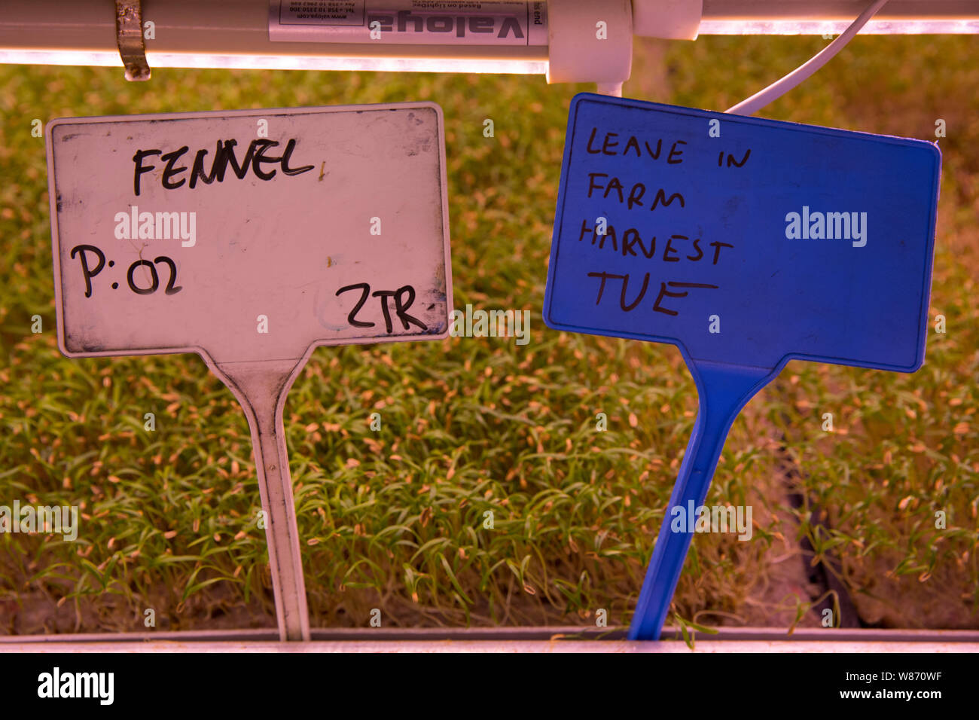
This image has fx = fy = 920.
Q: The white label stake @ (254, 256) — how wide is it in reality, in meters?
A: 0.108m
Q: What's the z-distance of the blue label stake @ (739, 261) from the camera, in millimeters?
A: 241mm
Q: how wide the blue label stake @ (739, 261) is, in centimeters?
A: 11.0cm
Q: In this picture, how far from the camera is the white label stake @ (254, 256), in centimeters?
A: 24.2cm
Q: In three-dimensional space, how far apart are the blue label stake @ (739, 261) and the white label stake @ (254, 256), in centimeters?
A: 12.8cm
